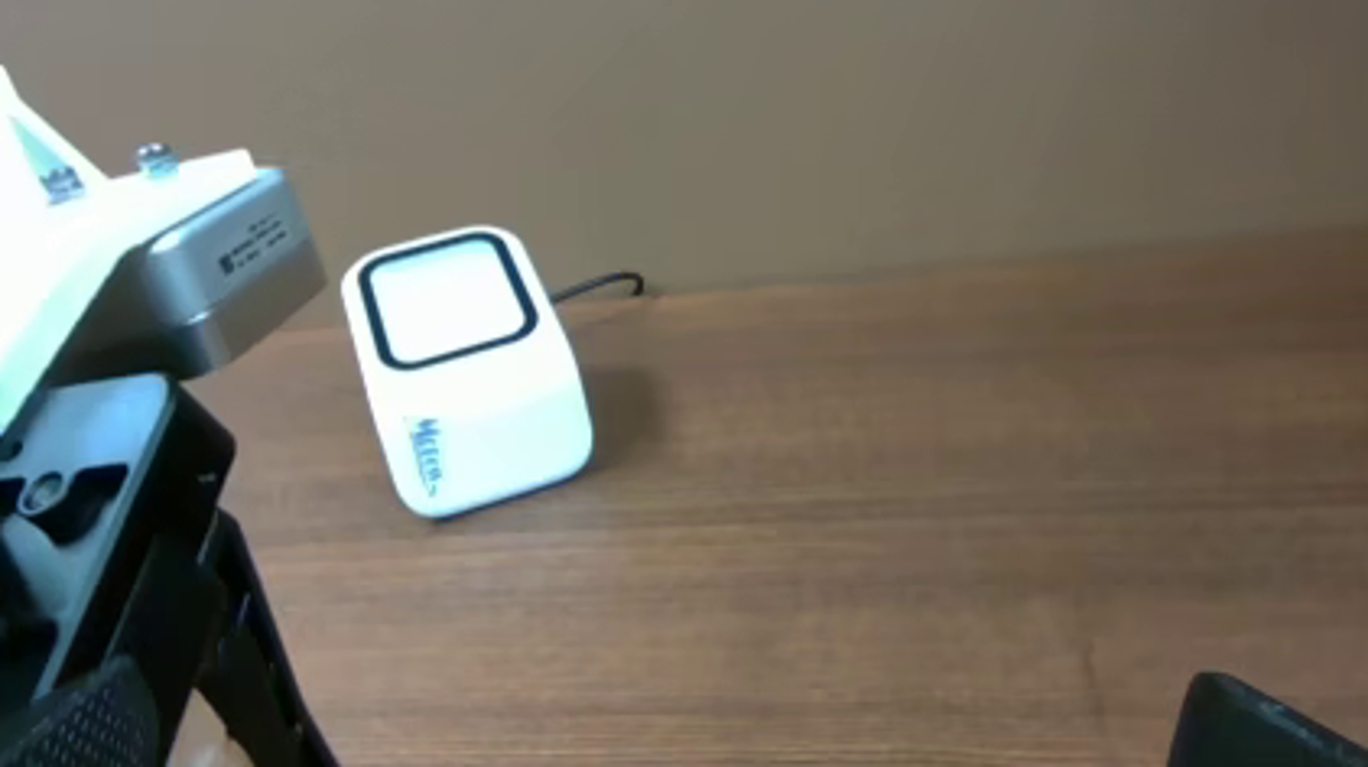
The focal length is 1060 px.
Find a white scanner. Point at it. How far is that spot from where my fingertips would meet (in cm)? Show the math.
Where the fingertips would meet: pixel (660, 722), depth ≈ 9.5 cm
White scanner: pixel (466, 372), depth ≈ 45.2 cm
Forward = object depth − fingertip depth = 45.2 − 9.5 = 35.7 cm
Right of the fingertips ≈ -8.4 cm
Down from the fingertips ≈ -1.9 cm
Distance = √(forward² + right² + down²) = √(35.7² + (-8.4)² + (-1.9)²) = 36.7 cm
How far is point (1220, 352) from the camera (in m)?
0.48
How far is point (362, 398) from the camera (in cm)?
57.8
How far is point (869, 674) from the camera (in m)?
0.34
